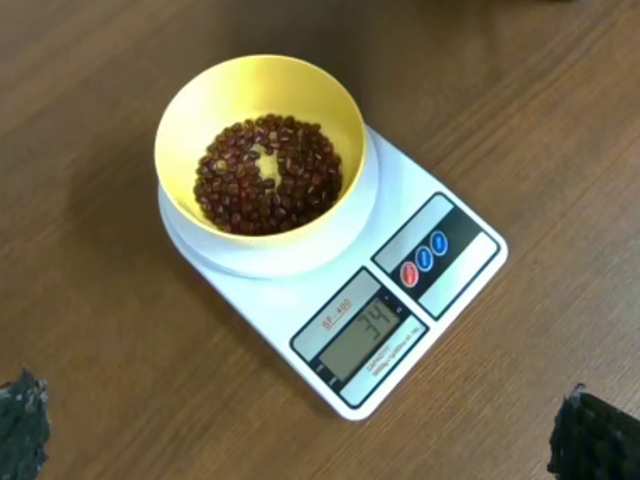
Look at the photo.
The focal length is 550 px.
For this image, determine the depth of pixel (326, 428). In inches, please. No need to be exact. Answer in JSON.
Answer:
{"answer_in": 13}
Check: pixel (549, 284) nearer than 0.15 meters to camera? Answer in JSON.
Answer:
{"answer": false}
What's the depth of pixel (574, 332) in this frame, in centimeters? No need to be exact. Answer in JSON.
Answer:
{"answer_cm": 35}
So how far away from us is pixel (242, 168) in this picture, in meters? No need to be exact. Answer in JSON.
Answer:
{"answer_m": 0.35}
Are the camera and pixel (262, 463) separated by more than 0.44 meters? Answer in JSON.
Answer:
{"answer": false}
